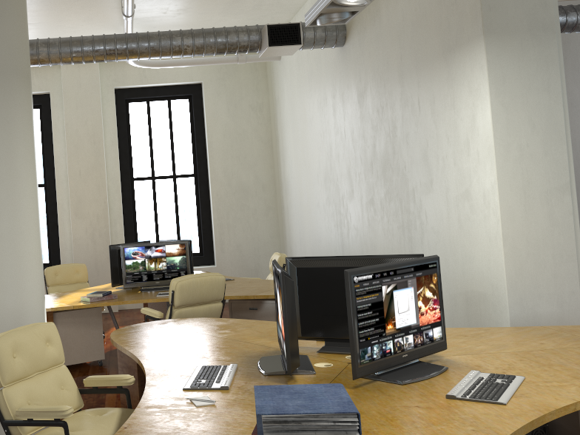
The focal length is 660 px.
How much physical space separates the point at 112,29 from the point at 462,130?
580 cm

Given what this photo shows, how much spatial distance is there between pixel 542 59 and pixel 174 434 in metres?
4.10

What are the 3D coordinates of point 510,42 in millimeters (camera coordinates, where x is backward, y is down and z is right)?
(-5292, -1294, 1579)

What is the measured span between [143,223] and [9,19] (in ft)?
47.3

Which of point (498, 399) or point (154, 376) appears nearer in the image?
point (498, 399)

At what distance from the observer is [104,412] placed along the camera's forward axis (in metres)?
3.63

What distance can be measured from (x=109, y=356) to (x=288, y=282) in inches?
188

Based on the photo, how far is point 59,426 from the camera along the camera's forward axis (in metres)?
3.14

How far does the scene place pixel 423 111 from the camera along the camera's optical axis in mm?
6262

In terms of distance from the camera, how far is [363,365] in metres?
3.25

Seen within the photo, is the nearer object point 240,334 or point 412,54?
point 240,334

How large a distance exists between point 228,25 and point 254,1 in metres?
1.11

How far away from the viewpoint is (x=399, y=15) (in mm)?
6551

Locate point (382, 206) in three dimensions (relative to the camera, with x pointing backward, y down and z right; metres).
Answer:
(-7.34, -0.12, 0.94)

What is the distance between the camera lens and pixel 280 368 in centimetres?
356

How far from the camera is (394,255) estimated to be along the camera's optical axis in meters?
3.97

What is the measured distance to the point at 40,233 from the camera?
4.93 meters

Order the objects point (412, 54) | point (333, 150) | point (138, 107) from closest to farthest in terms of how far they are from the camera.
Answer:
point (412, 54) → point (333, 150) → point (138, 107)

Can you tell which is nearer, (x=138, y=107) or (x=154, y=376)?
(x=154, y=376)

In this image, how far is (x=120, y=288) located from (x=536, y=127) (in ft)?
15.8

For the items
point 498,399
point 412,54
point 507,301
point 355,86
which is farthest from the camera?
point 355,86

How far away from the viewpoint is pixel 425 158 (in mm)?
6315

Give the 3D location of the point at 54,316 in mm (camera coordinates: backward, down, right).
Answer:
(-6656, 1063, -2462)
